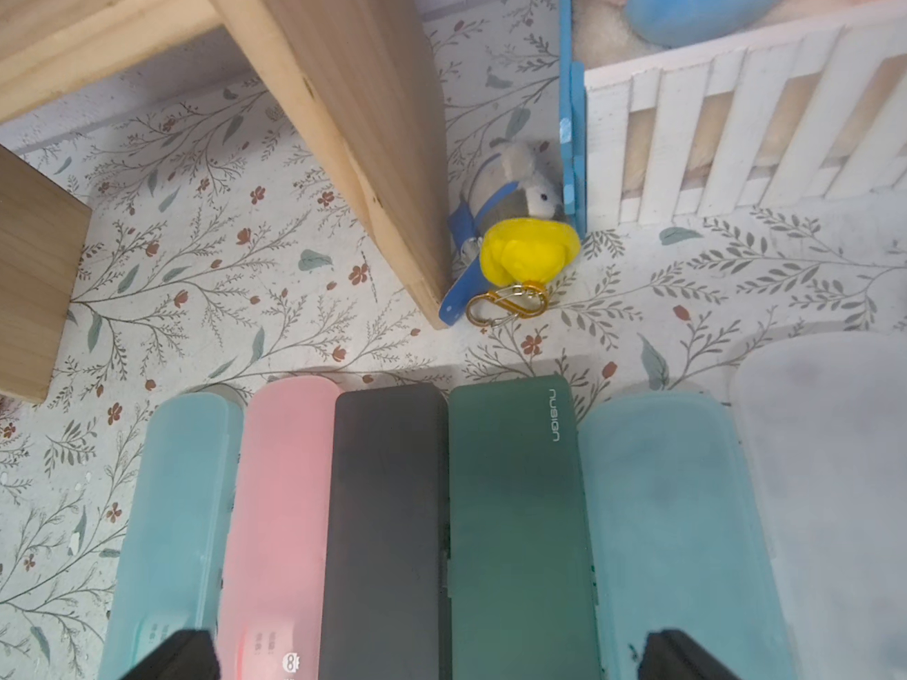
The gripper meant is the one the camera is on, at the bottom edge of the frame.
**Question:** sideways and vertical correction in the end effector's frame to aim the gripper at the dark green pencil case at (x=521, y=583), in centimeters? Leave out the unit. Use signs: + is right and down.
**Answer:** (4.6, 9.5)

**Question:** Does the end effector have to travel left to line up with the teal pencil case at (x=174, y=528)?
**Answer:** yes

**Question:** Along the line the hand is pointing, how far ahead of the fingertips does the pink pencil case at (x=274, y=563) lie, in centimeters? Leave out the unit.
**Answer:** 15.4

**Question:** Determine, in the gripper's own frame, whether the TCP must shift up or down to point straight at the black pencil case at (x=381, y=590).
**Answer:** down

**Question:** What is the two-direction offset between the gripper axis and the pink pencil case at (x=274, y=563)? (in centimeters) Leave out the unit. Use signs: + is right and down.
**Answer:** (-9.9, 13.2)

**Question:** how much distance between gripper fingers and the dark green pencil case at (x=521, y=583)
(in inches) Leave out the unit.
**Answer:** 5.9

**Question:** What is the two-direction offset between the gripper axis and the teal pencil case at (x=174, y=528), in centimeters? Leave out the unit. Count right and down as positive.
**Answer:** (-17.7, 13.1)

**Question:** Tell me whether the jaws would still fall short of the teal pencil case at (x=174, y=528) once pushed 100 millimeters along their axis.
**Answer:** yes

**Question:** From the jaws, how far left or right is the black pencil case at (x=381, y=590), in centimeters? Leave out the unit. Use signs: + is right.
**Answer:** -2.7

